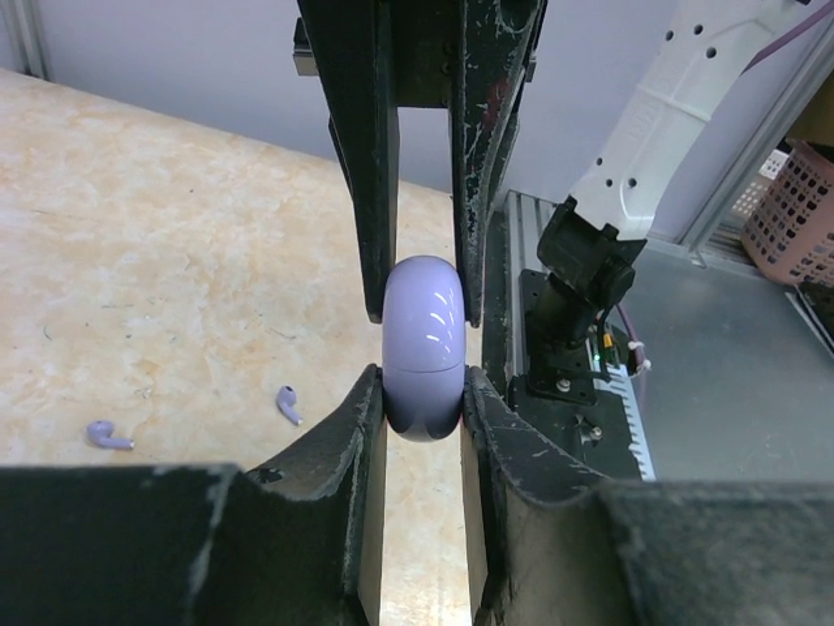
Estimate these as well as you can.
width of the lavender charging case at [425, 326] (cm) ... 2.0
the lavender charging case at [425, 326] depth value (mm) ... 120
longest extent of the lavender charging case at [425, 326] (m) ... 0.045
